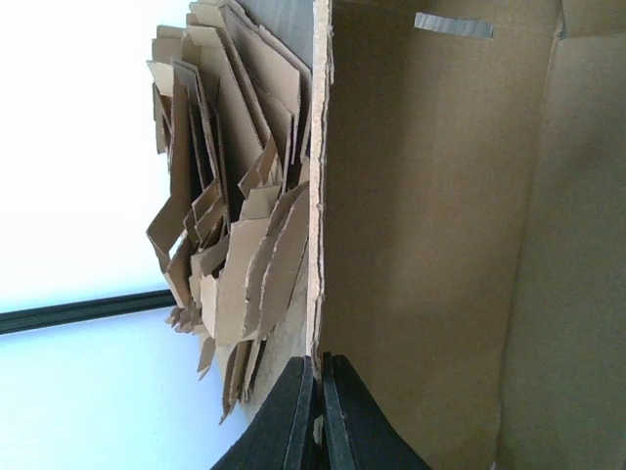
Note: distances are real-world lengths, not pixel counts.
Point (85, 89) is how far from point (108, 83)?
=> about 3.1 centimeters
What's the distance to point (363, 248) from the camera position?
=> about 12.7 centimeters
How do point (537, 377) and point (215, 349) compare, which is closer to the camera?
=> point (537, 377)
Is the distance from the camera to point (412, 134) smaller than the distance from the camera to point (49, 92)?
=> yes
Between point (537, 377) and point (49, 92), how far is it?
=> about 63.0 centimeters
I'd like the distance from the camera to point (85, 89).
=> about 52.8 centimeters
